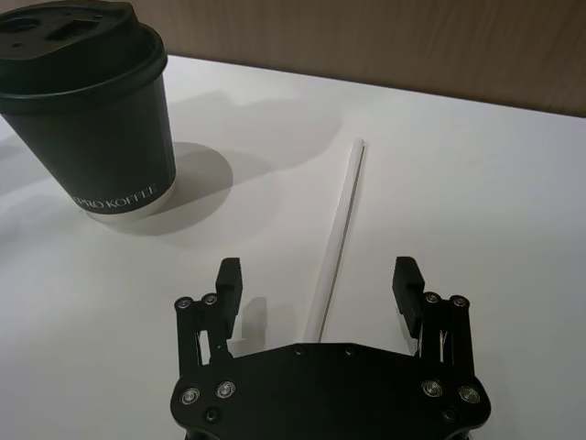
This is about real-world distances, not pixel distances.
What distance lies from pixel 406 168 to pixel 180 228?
0.570 ft

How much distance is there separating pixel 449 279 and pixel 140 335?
17.6 centimetres

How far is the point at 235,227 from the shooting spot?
233 mm

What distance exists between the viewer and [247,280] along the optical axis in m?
0.208

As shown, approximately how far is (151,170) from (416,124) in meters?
0.224

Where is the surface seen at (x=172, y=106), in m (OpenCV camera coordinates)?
(-0.112, -0.103, 0.328)

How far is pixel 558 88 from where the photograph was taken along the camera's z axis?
0.307m

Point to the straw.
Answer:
(341, 220)

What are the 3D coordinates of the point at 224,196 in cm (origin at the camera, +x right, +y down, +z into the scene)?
(-4.9, -1.6, 25.1)

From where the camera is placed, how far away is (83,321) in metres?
0.186

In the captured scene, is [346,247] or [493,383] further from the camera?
[346,247]

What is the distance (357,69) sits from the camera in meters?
0.345

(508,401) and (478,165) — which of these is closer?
(508,401)

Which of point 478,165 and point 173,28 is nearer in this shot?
point 478,165

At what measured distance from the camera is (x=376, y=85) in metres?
0.352

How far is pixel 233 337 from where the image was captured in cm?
18.5

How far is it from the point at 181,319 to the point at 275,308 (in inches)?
2.43

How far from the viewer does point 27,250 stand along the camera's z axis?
0.215m
